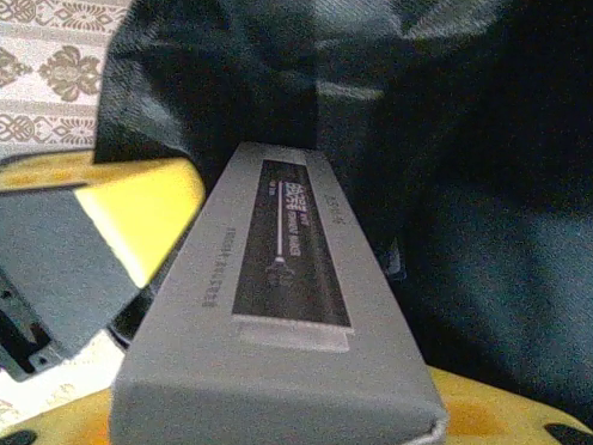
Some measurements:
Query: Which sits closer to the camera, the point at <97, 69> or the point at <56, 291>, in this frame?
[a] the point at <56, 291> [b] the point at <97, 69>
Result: a
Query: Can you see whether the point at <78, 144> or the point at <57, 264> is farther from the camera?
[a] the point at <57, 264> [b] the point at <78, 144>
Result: b
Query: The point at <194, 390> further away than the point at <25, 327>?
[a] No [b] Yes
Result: a
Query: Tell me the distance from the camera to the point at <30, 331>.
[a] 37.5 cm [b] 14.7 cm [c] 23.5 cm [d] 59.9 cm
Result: b
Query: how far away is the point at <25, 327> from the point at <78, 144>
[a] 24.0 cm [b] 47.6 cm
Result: b
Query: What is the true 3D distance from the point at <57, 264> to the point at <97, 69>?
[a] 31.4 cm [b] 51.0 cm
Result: b
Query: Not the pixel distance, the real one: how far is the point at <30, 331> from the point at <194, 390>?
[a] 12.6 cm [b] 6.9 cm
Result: a
